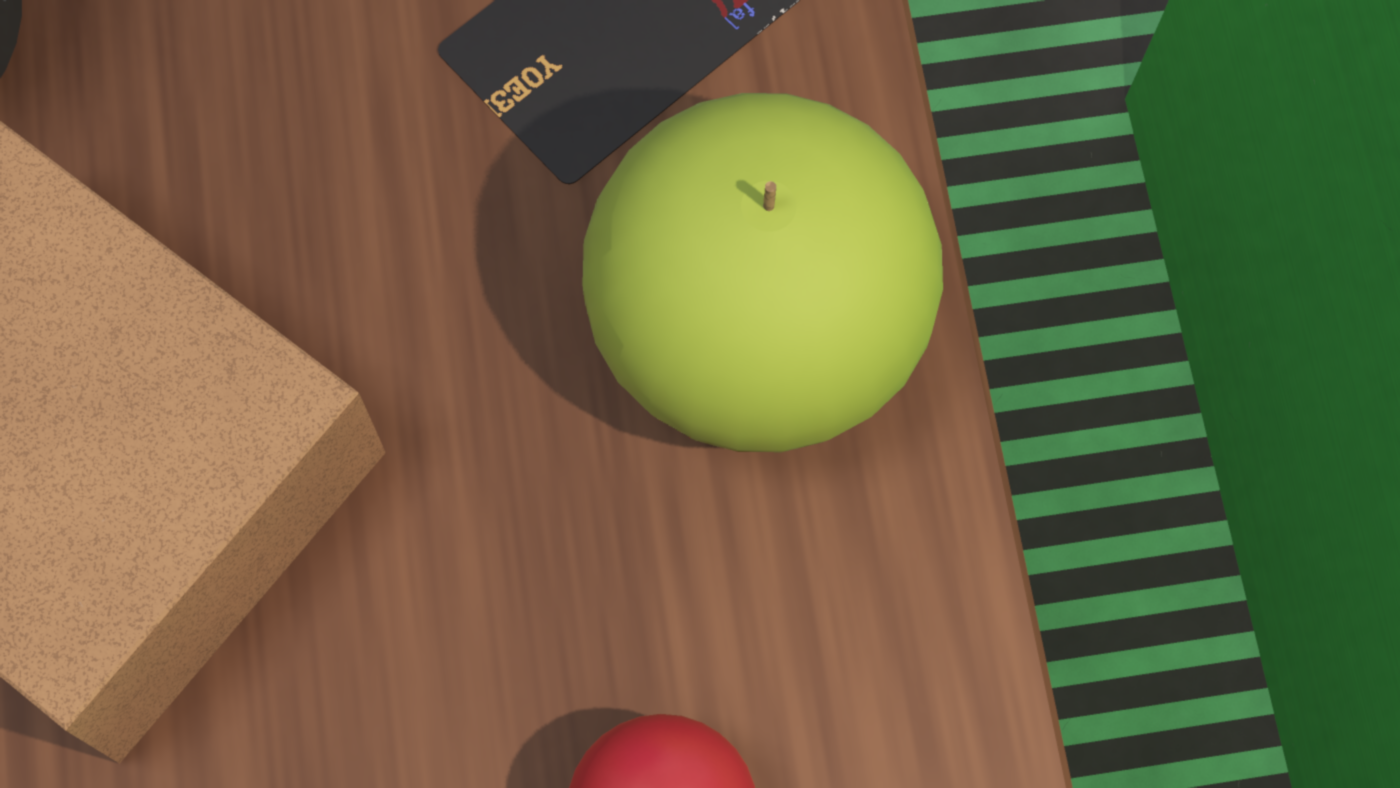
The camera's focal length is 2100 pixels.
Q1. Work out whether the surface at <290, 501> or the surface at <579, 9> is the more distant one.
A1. The surface at <579, 9> is farther.

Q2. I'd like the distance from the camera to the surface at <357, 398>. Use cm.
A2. Roughly 47.5 cm from the viewpoint.

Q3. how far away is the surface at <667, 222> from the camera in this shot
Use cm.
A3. Looks like 45.9 cm.

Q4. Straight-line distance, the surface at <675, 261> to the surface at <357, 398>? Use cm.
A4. Somewhere around 8.0 cm.

